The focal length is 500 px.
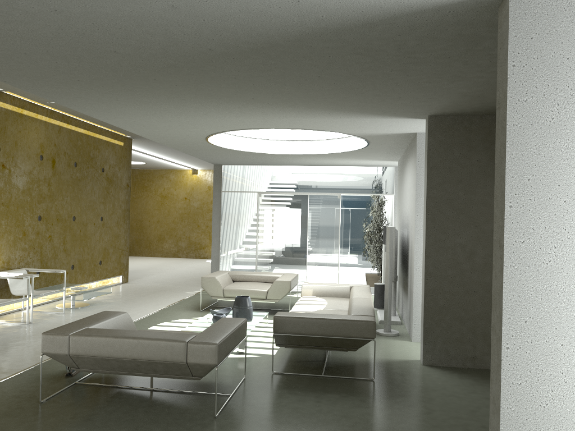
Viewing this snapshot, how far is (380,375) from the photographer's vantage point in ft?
16.3

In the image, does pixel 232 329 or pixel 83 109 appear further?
pixel 83 109

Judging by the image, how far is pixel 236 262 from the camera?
426 inches

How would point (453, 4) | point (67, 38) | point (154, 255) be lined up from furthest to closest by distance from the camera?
point (154, 255) → point (67, 38) → point (453, 4)

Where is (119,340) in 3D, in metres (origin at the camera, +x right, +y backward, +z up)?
(-1.32, -3.91, -0.98)

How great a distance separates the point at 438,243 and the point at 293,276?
3.41 meters

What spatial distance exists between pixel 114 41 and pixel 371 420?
3330mm

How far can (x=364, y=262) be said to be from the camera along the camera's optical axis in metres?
16.5

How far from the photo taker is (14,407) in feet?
12.9

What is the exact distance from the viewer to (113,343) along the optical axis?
3920mm

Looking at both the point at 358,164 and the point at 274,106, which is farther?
the point at 358,164

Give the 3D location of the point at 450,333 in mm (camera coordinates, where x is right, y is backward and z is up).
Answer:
(1749, -5338, -1267)

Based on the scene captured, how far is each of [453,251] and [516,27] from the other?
322 cm

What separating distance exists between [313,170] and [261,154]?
1.89 metres

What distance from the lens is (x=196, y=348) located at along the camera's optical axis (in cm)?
383

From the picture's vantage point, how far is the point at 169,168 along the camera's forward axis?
714 inches

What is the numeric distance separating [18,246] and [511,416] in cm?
747

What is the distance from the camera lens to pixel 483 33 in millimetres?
3045

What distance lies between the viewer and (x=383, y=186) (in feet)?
34.1

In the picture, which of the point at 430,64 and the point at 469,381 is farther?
the point at 469,381

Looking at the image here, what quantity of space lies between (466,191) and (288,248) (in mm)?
5715

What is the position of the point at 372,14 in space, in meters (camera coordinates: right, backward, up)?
(0.48, -2.80, 1.13)

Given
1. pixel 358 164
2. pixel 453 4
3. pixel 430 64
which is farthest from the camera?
pixel 358 164
